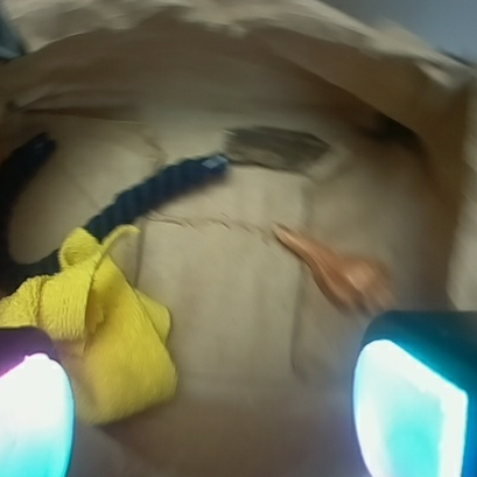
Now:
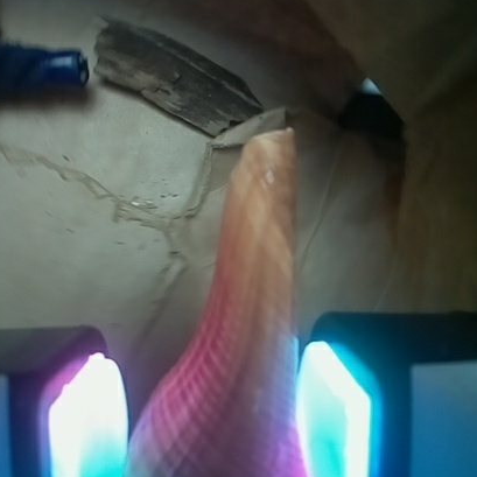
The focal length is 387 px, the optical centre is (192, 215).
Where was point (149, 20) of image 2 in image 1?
[247, 119]
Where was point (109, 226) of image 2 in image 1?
[262, 246]
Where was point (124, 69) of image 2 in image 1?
[245, 152]
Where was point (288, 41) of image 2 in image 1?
[332, 102]
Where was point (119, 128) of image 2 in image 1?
[249, 187]
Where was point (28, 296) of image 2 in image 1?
[230, 302]
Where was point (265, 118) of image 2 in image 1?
[332, 151]
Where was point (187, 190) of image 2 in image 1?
[301, 210]
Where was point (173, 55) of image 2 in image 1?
[272, 136]
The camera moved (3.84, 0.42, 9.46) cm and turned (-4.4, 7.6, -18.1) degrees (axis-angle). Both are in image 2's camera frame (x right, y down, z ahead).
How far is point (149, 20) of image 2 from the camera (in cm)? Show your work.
In image 1: (247, 119)
Lens distortion: small
Without the rotation = (247, 119) rotated by (4.4, -7.6, 18.1) degrees = (229, 103)
Disparity in y = 103 - 20 = 83 px
Pixels from centre = 103 - 215 = -112 px
Depth = (focal length · move down - pixels from centre · move ahead) / disparity = (387 · 0.42 - (-112) · 9.46) / 83 = (162.54 - (-1059.52)) / 83 = 1222.06 / 83 = 14.7 cm
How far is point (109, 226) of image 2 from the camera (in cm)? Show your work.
In image 1: (262, 246)
Lens distortion: small
Without the rotation = (262, 246) rotated by (4.4, -7.6, 18.1) degrees = (202, 228)
Disparity in x = 202 - 109 = 93 px
Pixels from centre = 202 - 192 = 10 px
Depth = (focal length · move right - pixels from centre · move ahead) / disparity = (387 · 3.84 - 10 · 9.46) / 93 = (1486.08 - 94.6) / 93 = 1391.48 / 93 = 15.0 cm
